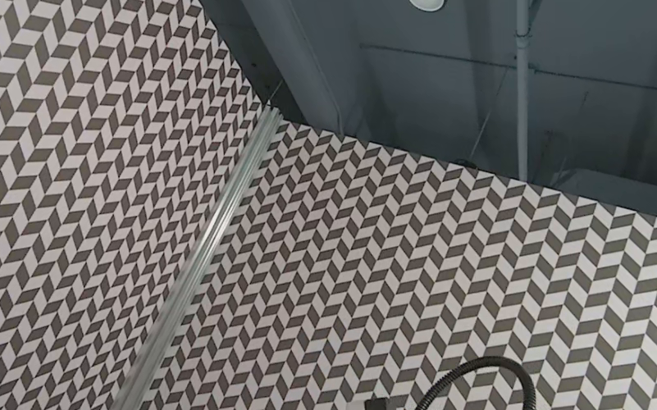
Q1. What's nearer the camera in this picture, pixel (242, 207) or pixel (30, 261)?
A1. pixel (30, 261)

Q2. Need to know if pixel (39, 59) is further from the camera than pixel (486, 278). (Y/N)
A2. N

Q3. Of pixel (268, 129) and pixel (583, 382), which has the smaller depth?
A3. pixel (583, 382)

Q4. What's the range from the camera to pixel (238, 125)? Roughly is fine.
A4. about 1004 mm

